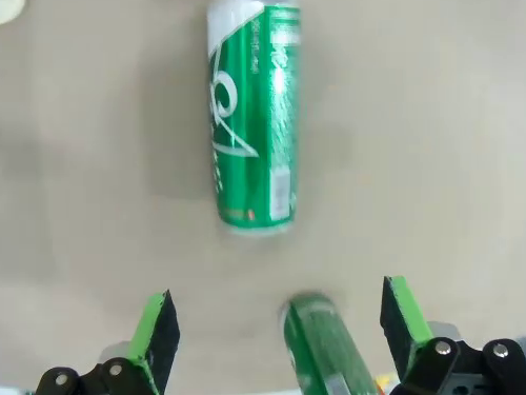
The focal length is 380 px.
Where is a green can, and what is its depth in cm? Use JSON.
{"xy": [253, 28], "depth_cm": 18.3}
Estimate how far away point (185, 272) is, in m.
0.288
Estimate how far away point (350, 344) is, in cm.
26.7
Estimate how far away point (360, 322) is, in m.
0.350
